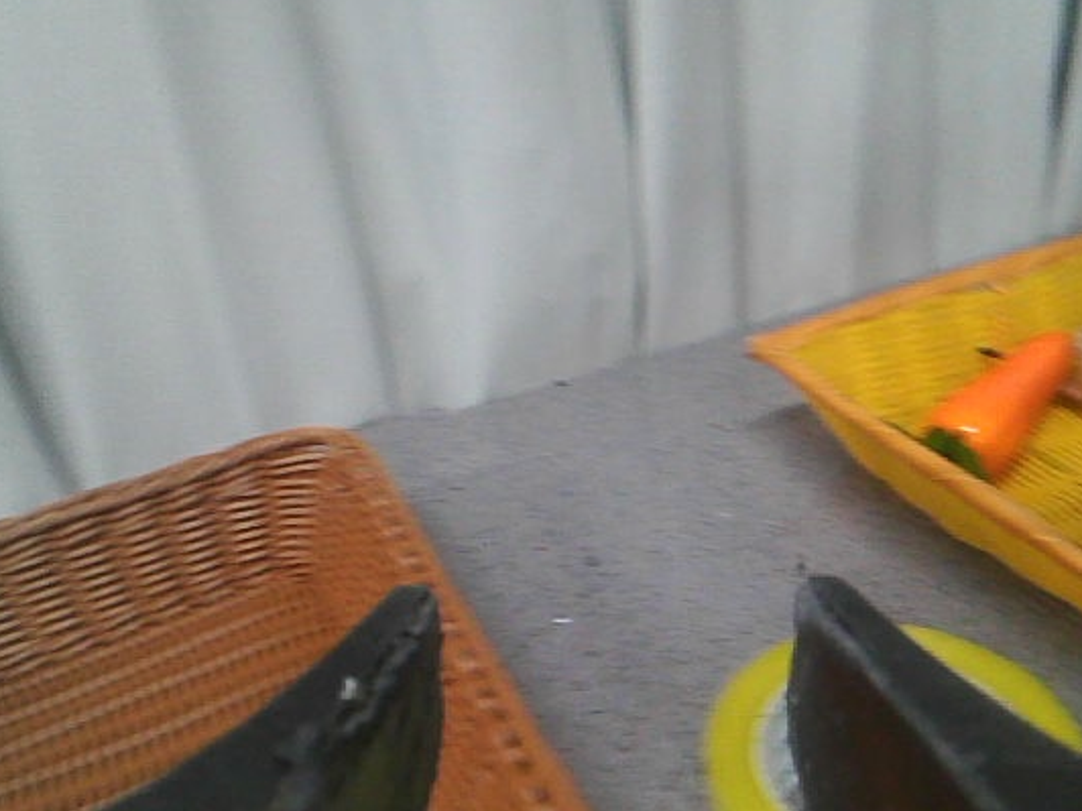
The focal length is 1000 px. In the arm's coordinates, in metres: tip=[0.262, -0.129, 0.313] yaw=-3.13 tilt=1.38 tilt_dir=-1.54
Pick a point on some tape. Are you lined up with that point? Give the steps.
Tape: at (753, 771)
Spot straight below the gripper: below the picture
Error right in the picture ≈ 0.034 m
Error up in the picture ≈ 0.120 m
Picture right, in the arm's axes = (cos(yaw), sin(yaw)) = (cos(-3.13), sin(-3.13)) = (-1.000, -0.012)
Picture up, in the arm's axes = (-sin(yaw), cos(yaw)) = (0.012, -1.000)
Move = error right × picture right + error up × picture up = 0.034 × (-1.000, -0.012) + 0.120 × (0.012, -1.000) = (-0.033, -0.120) m
New position = tip + move = (0.262, -0.129) + (-0.033, -0.120) = (0.229, -0.249) m
Length of the move = √((-0.033)² + (-0.120)²) = 0.124 m
Lined up (within 0.02 m)? 0.124 ≥ 0.02, so no
